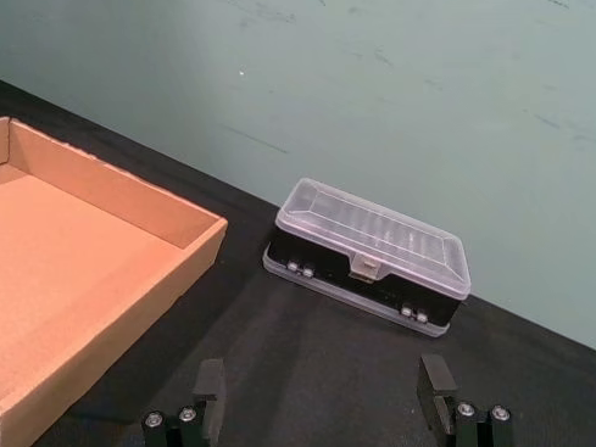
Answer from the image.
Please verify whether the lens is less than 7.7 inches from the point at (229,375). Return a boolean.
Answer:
False
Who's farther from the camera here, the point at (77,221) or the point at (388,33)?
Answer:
The point at (388,33).
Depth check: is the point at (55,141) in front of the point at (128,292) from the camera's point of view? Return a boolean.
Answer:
False
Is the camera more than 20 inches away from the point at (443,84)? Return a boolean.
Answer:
True
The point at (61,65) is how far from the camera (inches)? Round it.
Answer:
Around 33 inches.
